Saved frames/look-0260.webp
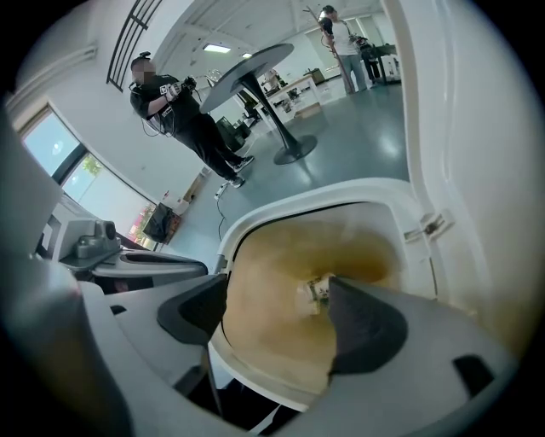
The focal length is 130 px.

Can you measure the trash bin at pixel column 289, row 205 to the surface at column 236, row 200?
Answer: 1.06 metres
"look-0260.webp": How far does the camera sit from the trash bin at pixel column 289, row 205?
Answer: 0.17 metres
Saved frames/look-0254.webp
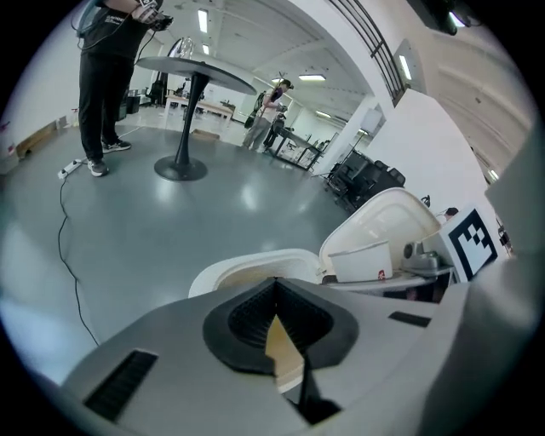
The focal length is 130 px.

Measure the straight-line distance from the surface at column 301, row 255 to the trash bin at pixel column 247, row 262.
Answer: 0.12 metres
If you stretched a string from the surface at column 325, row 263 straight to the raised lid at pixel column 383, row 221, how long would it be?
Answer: 0.15 metres
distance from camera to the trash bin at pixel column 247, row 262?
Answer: 0.21 metres
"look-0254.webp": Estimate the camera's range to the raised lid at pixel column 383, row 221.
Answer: 0.19 metres
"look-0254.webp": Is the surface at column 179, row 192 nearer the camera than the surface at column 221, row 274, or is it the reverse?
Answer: the surface at column 221, row 274
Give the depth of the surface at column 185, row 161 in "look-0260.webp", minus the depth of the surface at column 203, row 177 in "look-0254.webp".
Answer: 1.68 metres
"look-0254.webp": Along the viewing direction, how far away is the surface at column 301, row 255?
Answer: 0.27 metres
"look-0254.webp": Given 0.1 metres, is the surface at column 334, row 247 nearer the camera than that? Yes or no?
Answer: no
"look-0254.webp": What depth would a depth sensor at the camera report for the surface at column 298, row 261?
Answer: 0.27 metres
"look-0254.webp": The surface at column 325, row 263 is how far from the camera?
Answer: 0.27 metres
